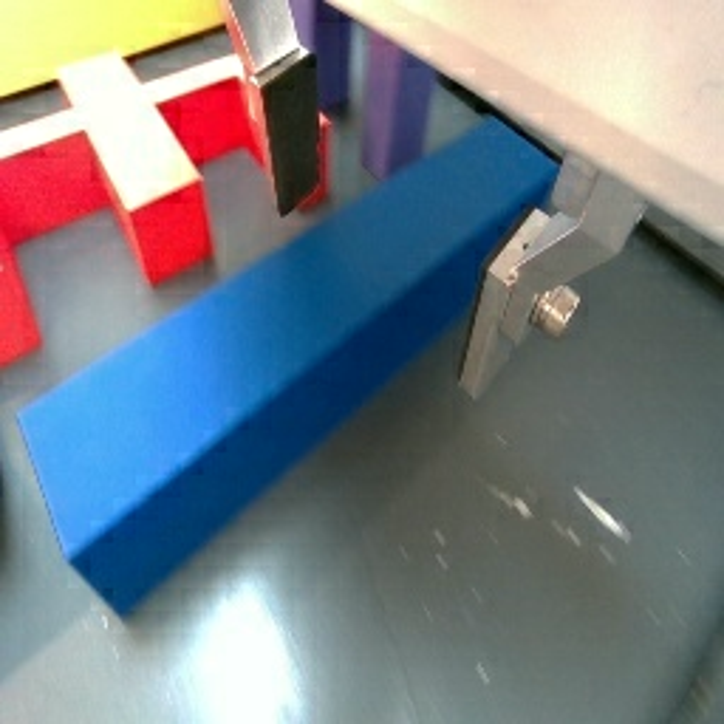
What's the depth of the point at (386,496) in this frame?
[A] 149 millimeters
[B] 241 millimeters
[A] 149 millimeters
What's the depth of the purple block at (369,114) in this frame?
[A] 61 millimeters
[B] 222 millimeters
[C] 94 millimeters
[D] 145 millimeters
[B] 222 millimeters
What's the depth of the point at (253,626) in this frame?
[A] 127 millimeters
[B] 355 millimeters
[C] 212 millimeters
[A] 127 millimeters
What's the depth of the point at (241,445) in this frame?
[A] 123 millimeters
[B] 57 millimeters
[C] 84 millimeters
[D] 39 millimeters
[A] 123 millimeters
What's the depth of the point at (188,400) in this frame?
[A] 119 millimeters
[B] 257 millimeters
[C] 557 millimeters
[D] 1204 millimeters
[A] 119 millimeters
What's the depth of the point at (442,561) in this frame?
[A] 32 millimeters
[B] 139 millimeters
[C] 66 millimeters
[B] 139 millimeters
